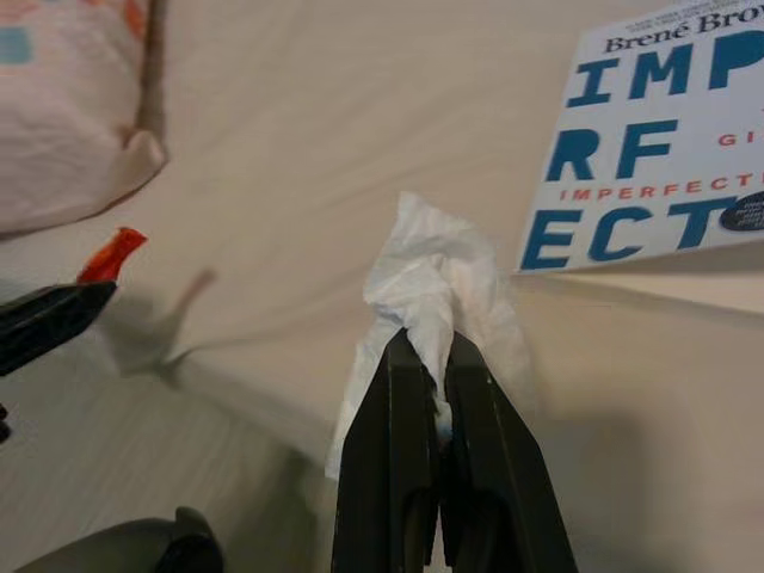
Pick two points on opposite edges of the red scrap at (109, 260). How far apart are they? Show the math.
Real size: about 3.9 cm
Endpoints: (91, 283), (135, 229)
Size in pixels = sqrt((135 - 91)^2 + (283 - 229)^2) = 70 px
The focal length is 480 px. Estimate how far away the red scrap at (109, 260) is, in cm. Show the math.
Depth = focal length * real size / size in pixels = 480 * 3.9 / 70 = 26.7 cm
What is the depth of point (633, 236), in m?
0.22
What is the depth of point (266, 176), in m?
0.37
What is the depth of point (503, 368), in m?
0.13
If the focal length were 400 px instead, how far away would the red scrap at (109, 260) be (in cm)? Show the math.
Depth = focal length * real size / size in pixels = 400 * 3.9 / 70 = 22.3 cm
